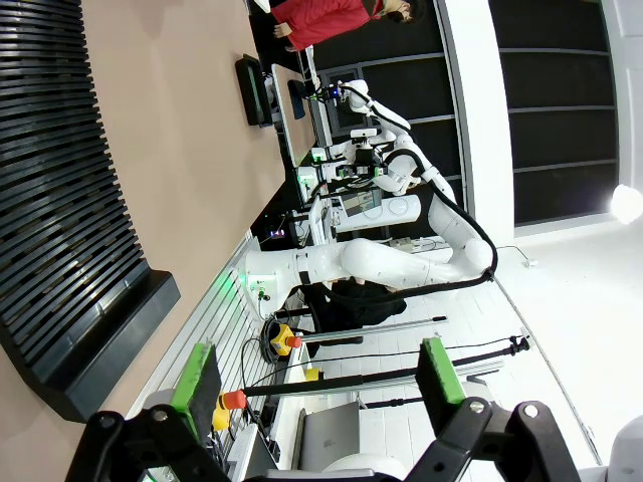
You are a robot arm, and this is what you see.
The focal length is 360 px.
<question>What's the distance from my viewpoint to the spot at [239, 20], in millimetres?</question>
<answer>840 mm</answer>
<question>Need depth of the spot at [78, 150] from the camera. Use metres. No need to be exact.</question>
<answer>0.25 m</answer>
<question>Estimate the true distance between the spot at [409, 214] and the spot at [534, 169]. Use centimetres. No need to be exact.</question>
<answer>221 cm</answer>
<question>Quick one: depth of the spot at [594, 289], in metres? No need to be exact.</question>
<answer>3.42 m</answer>
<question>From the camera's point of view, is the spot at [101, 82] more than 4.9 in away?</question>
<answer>yes</answer>
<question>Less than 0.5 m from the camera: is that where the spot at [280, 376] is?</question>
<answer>no</answer>
